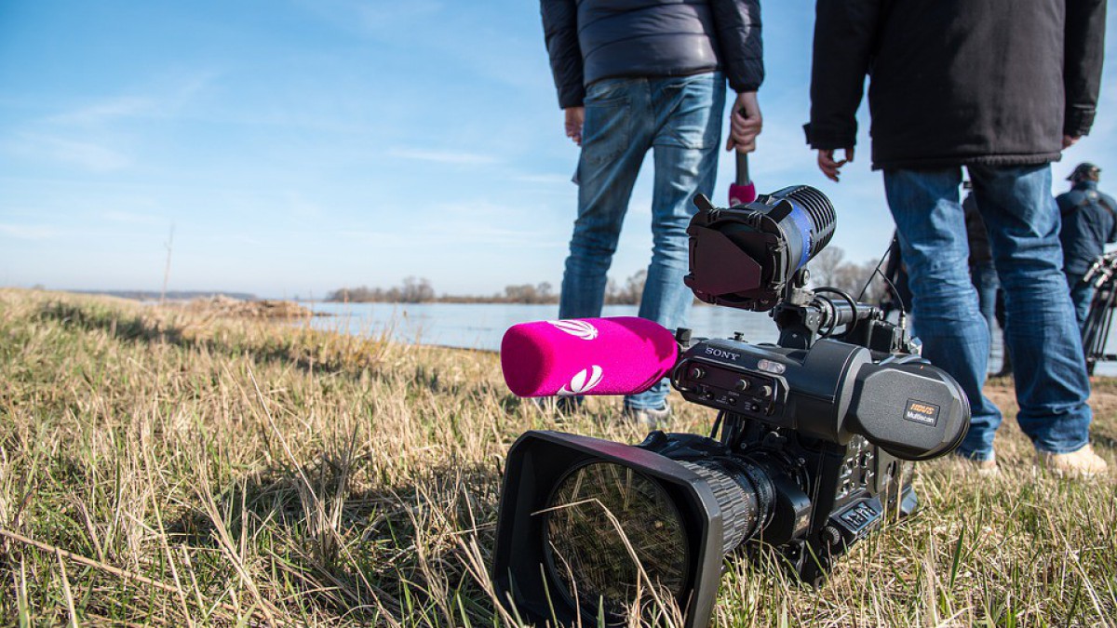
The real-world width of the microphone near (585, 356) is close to 4.9 centimetres.
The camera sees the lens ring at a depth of 59.3 centimetres.
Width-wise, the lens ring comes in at 10.5 centimetres.
